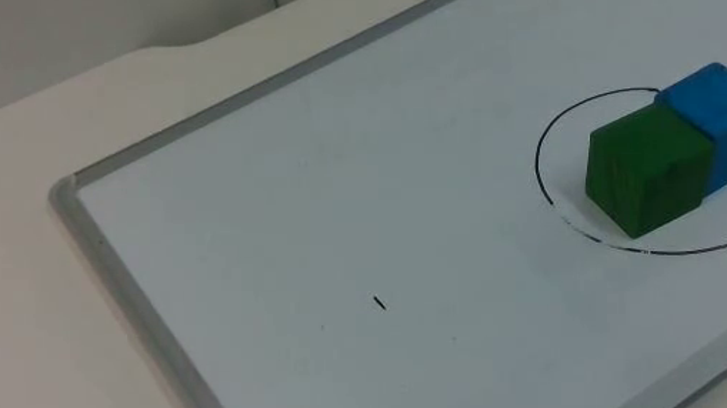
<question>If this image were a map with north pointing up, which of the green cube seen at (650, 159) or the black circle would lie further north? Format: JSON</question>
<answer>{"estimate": "the green cube"}</answer>
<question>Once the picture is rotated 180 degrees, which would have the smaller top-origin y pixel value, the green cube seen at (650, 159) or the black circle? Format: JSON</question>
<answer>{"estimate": "the black circle"}</answer>
